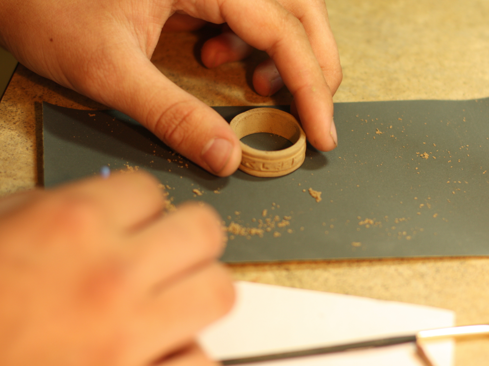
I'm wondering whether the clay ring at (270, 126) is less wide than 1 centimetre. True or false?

False

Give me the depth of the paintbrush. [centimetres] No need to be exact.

18

